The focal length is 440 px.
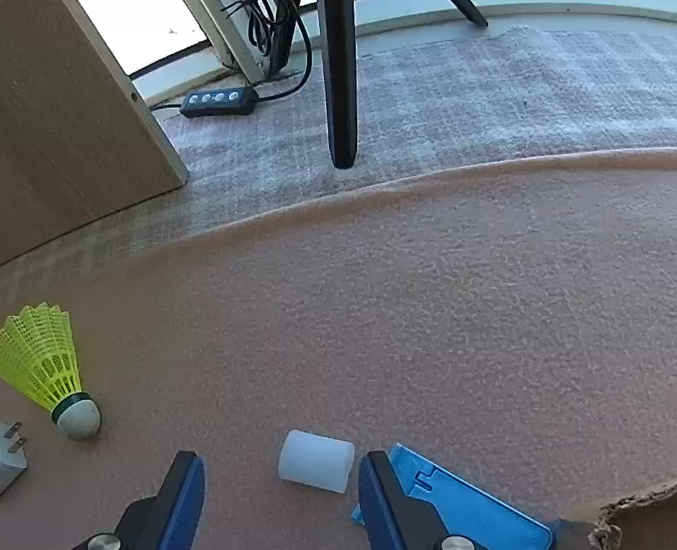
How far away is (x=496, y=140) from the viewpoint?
24.0 cm

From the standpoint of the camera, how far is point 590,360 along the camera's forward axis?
0.166 meters

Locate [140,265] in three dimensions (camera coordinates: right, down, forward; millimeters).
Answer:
(-126, -9, 259)

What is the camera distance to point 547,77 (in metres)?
0.261

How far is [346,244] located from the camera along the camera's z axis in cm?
22.6

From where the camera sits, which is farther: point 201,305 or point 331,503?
point 201,305

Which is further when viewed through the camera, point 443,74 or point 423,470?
point 443,74

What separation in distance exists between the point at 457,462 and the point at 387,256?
0.337 feet

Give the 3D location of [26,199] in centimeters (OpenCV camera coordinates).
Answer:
(-23.9, -7.0, 27.6)

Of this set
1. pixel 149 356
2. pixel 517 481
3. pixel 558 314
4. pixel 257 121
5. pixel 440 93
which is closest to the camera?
pixel 517 481

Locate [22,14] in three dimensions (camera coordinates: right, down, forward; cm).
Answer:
(-17.3, -16.7, 17.3)

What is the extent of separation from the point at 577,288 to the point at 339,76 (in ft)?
0.538

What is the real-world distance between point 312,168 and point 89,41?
6.24 inches

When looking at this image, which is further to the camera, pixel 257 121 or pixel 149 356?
pixel 257 121

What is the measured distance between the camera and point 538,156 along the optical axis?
22.0cm

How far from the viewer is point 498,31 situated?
0.981 ft

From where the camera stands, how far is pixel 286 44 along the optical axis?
299 millimetres

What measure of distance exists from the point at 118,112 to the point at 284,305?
0.165 metres

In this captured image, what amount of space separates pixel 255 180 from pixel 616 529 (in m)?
0.258

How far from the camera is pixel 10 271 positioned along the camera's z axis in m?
0.316

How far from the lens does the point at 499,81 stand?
26.9 centimetres

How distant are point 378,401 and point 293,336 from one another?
0.173 feet

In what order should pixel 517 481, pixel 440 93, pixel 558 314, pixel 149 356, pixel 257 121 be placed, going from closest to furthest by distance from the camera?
1. pixel 517 481
2. pixel 558 314
3. pixel 149 356
4. pixel 440 93
5. pixel 257 121
